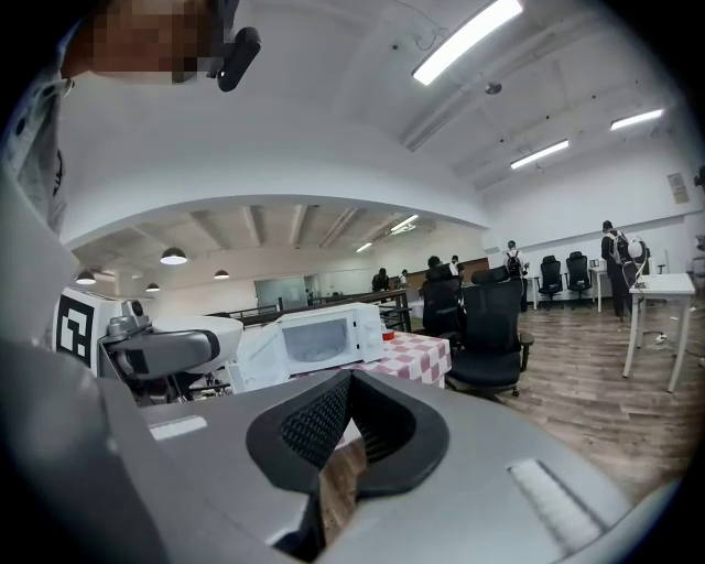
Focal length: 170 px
(1) the black chair at 485,331 further from lens than pixel 297,181
True or false?
Solution: false
(2) How far do you reckon pixel 443,167 is from the black chair at 485,331 (metres)?
Solution: 3.43 metres
(3) Quick one: pixel 437,267 nearer the lens than pixel 457,299? True or false?
Solution: false
